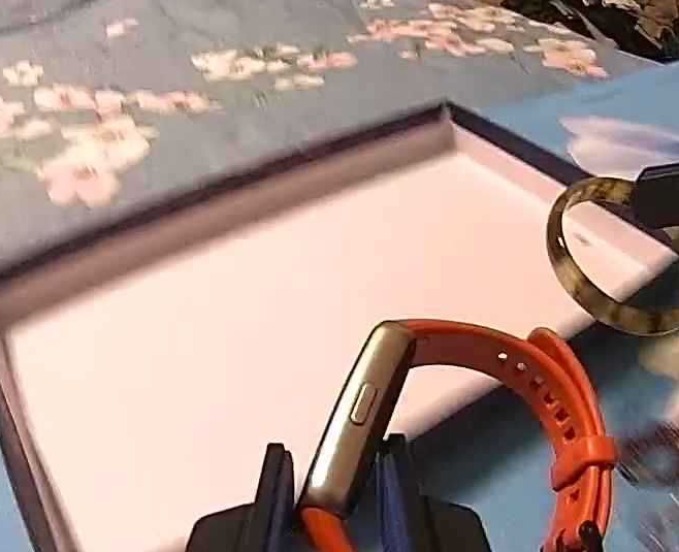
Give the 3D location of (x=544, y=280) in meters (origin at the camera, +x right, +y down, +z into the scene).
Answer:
(0.100, 0.002, 0.299)

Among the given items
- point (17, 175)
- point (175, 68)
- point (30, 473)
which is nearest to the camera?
point (30, 473)

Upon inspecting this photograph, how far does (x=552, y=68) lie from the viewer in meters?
0.75

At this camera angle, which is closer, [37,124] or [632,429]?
[632,429]

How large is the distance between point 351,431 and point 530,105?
1.297 ft

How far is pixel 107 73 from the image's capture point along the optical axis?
2.713ft

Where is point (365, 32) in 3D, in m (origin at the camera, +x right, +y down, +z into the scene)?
(0.041, -0.375, 0.930)

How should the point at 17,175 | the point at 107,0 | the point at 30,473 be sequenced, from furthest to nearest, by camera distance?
the point at 107,0 → the point at 17,175 → the point at 30,473

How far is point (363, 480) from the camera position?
11.9 cm

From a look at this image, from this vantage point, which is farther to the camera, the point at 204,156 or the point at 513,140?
the point at 204,156

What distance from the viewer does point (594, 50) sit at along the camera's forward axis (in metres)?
0.82

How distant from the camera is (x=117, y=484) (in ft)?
0.72

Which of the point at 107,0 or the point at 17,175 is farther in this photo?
the point at 107,0

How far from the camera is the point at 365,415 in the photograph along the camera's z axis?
124 mm

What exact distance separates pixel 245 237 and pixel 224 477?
0.15m

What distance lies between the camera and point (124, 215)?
0.31 m

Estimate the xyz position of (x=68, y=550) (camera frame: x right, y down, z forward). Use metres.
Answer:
(-0.091, 0.092, 0.185)

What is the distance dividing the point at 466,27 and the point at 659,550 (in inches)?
34.17

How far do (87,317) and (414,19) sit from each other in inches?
32.24

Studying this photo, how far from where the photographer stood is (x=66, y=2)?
132.4cm

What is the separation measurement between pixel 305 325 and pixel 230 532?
19.5 centimetres

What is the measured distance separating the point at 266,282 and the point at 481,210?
0.417 ft

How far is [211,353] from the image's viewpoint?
0.892 feet
